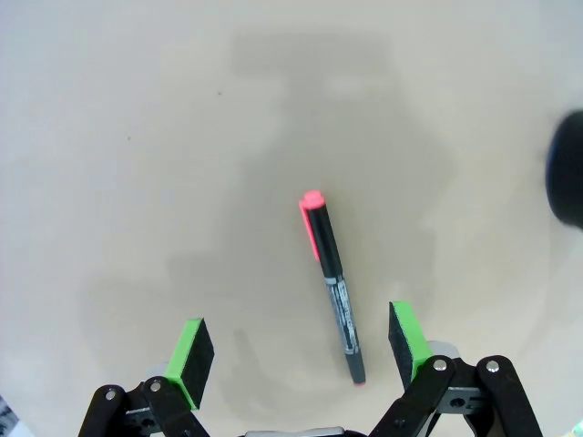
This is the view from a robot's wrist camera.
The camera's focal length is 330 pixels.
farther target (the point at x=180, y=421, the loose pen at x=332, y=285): The loose pen at x=332, y=285.
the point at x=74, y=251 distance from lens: 187 millimeters.
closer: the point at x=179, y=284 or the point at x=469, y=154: The point at x=469, y=154.
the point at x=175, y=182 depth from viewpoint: 172 millimeters.
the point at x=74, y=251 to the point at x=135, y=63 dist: 128 millimeters.
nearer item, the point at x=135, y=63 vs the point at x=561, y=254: The point at x=135, y=63.
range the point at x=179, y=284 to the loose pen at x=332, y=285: 92 millimeters.
